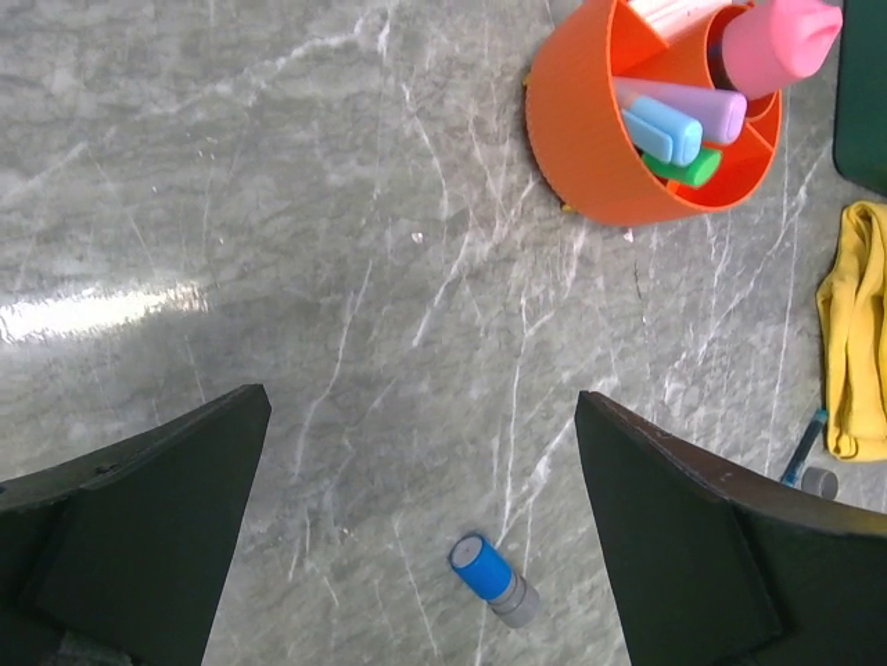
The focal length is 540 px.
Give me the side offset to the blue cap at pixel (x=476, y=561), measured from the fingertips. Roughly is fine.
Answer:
right by 1 in
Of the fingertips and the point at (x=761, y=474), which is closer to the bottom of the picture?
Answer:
the point at (x=761, y=474)
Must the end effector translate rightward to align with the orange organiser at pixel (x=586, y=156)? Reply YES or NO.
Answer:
YES
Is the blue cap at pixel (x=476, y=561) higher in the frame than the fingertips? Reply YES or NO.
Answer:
NO
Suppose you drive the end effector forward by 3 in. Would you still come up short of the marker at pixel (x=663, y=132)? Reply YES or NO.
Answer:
YES
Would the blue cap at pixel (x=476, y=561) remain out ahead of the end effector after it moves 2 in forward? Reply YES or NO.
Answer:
NO
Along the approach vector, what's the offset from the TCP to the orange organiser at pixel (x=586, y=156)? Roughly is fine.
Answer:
8 in
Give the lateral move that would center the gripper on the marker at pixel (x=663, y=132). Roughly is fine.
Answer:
right by 4 in
